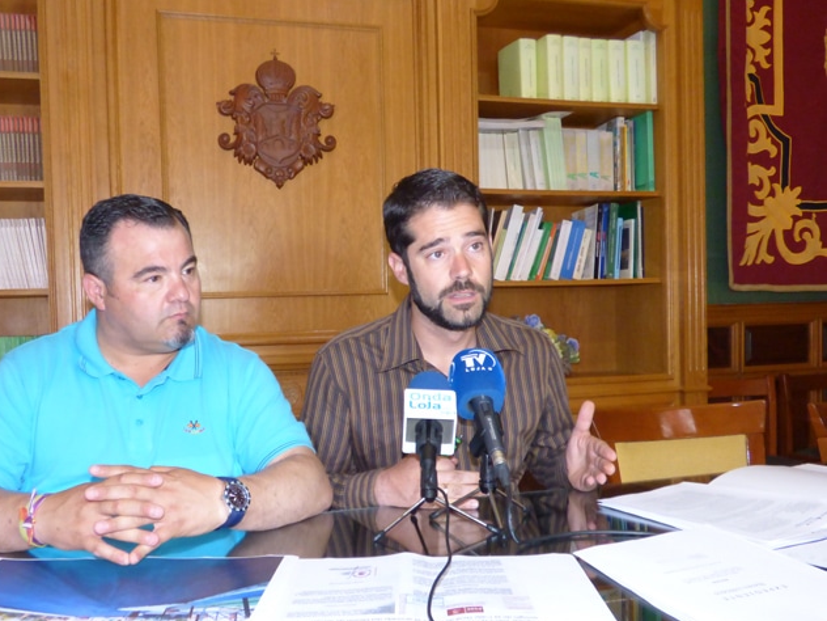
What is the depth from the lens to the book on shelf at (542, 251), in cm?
311.3
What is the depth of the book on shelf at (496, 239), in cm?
308.0
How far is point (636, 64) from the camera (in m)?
3.100
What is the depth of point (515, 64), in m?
3.027
